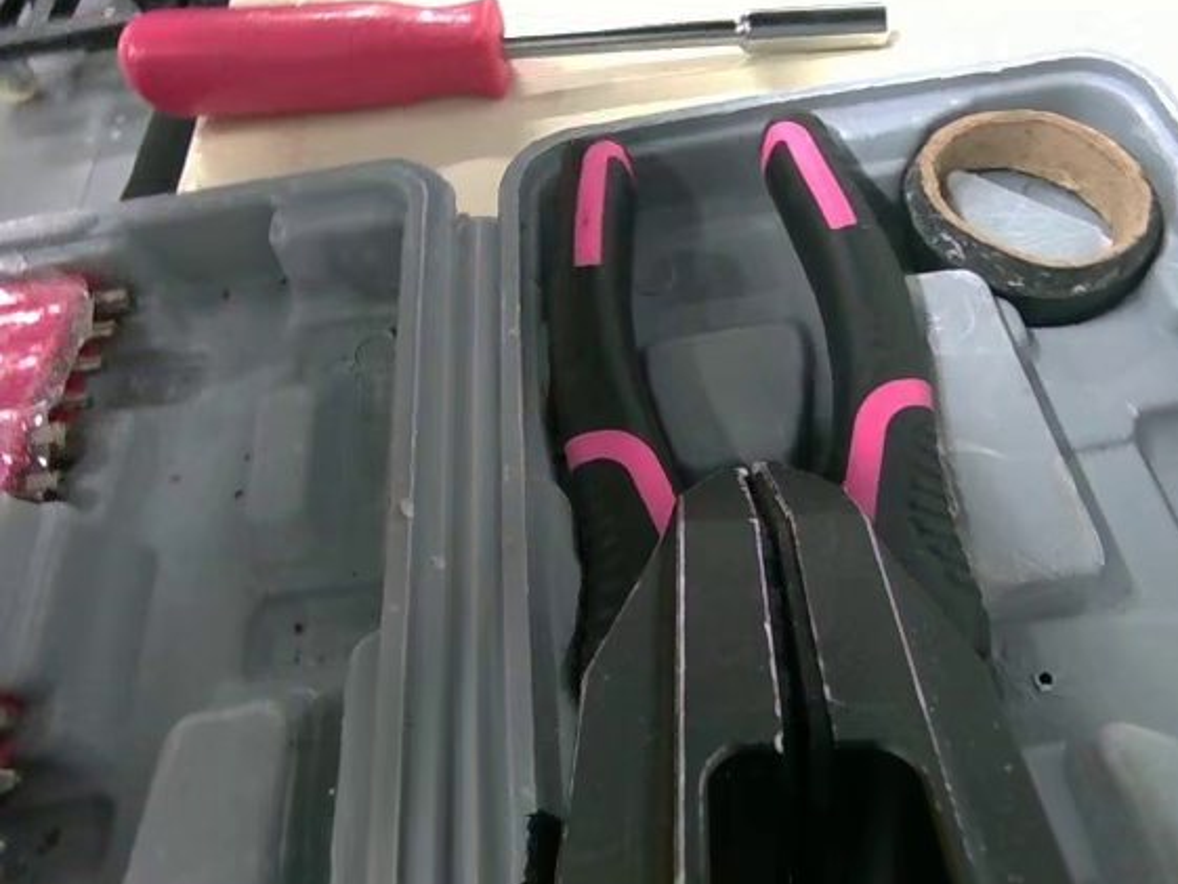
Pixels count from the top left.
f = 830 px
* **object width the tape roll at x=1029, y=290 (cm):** 4
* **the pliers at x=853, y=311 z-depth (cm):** 12
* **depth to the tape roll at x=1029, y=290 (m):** 0.13
